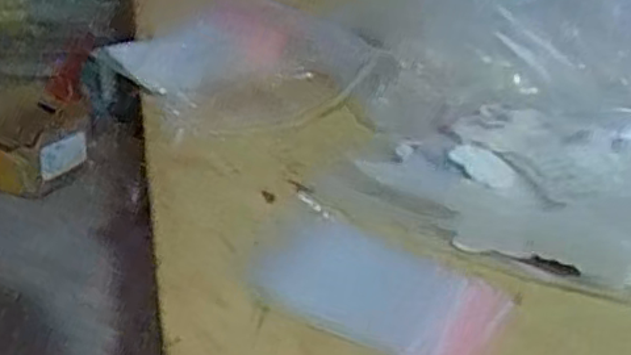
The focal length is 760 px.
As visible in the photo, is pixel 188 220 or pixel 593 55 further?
pixel 593 55

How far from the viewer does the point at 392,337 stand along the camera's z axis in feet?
1.237

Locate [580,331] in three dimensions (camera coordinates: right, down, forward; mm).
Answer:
(134, 79, 402)

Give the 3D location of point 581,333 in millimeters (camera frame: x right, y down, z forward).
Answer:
(135, 80, 402)

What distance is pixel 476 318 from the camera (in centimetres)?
39.3

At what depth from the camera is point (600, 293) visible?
0.430 m

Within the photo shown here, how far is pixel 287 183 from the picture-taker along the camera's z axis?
1.647 feet

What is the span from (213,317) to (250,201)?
0.374 feet

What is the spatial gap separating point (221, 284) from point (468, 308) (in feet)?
0.427

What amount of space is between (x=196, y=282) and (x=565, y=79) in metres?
0.325

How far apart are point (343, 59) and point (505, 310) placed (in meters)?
0.280

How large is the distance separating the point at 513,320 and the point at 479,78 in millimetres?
249

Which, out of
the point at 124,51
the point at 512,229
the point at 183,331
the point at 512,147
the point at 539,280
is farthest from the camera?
the point at 124,51

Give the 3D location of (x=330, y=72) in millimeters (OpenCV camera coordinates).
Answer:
(12, -85, 624)

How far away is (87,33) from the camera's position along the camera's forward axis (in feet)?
2.075

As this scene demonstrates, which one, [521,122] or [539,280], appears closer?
[539,280]

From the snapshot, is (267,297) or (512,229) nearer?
(267,297)

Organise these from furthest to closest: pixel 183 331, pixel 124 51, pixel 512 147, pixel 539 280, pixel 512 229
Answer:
pixel 124 51 > pixel 512 147 > pixel 512 229 > pixel 539 280 > pixel 183 331

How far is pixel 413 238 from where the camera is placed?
0.462m

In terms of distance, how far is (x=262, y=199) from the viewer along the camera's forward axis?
486mm

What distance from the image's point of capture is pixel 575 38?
596 millimetres

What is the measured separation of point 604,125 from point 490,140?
7.7cm

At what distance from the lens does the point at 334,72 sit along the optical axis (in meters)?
0.623
